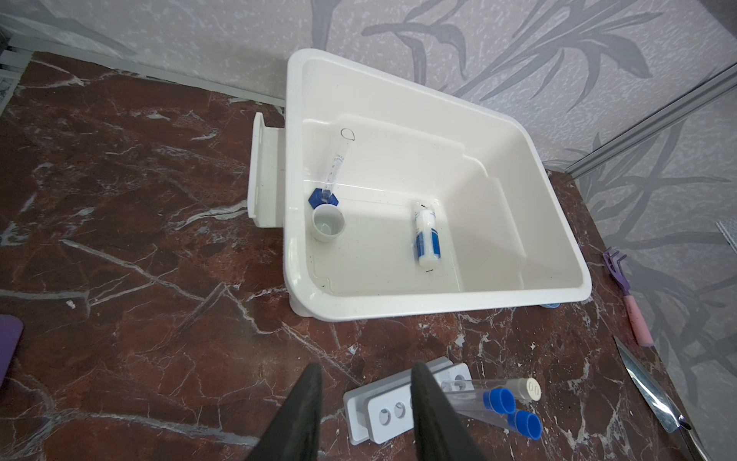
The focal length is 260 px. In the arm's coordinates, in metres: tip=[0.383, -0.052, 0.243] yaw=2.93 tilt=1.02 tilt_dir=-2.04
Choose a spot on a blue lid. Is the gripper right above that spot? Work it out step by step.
Blue lid: pixel (500, 402)
Spot straight below the gripper: (281, 382)
Offset right in the picture ≈ 0.139 m
Offset up in the picture ≈ -0.013 m
Picture right, in the arm's axes = (cos(yaw), sin(yaw)) = (cos(2.93), sin(2.93)) = (-0.978, 0.210)
Picture up, in the arm's axes = (-sin(yaw), cos(yaw)) = (-0.210, -0.978)
Move = offset right × picture right + offset up × picture up = 0.139 × (-0.978, 0.210) + (-0.013) × (-0.210, -0.978) = (-0.133, 0.042) m
Goal = tip + move = (0.383, -0.052) + (-0.133, 0.042) = (0.250, -0.010) m
Distance to move = √((-0.133)² + 0.042²) = 0.139 m
Lined up (within 0.02 m)? 0.139 ≥ 0.02, so no
